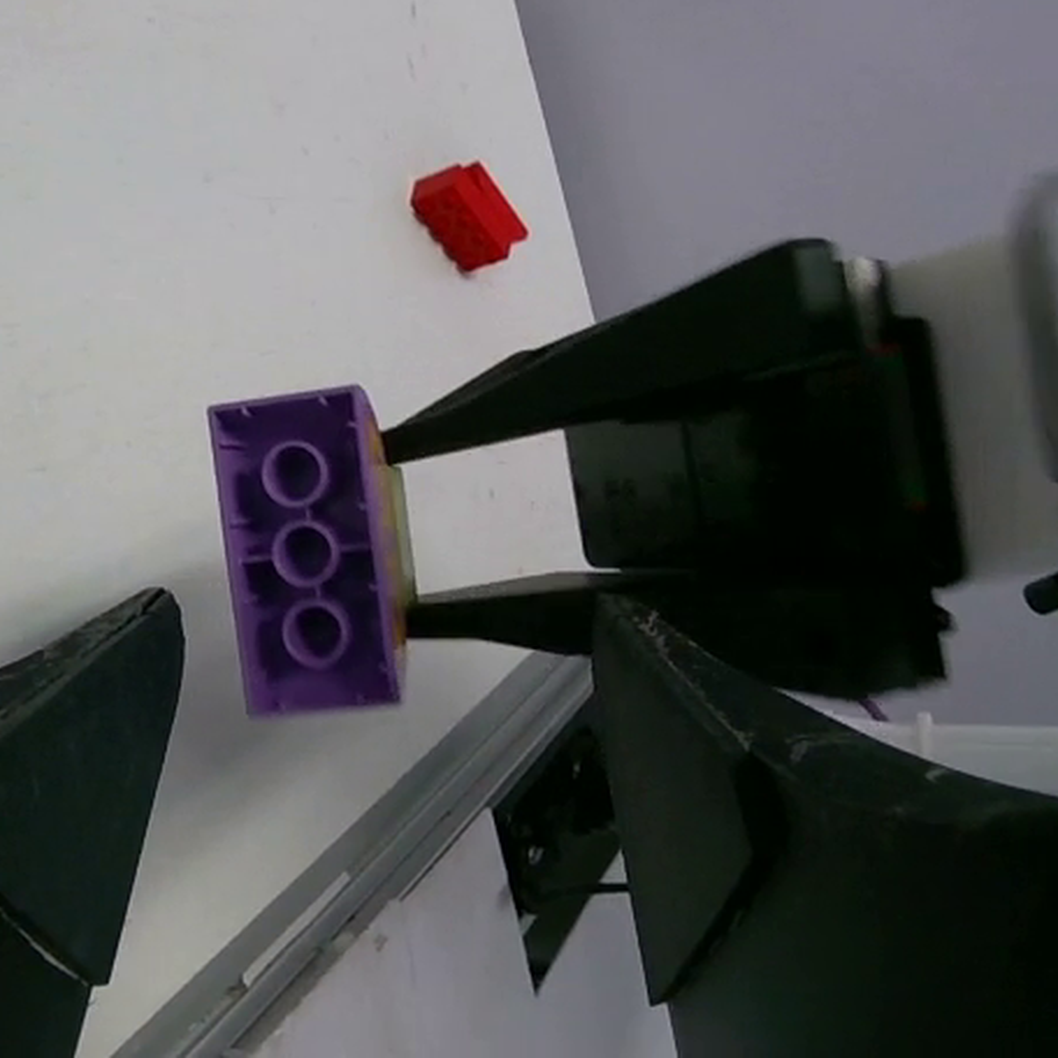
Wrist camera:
Input: To tow the purple lego at (302, 472) farther from the red lego at (462, 205), which way should the robot drag it, left or right?
Output: left
Input: If the purple lego at (302, 472) were moved halfway toward the red lego at (462, 205), would it then be right of the red lego at (462, 205) in the camera's view?
Output: no
Input: Starting at the camera, which would the arm touch after the shorter straight move, the red lego at (462, 205) or the purple lego at (302, 472)?
Output: the purple lego
Input: Of the purple lego at (302, 472) and the red lego at (462, 205), is the purple lego at (302, 472) the one that isn't nearer the camera?
Output: no
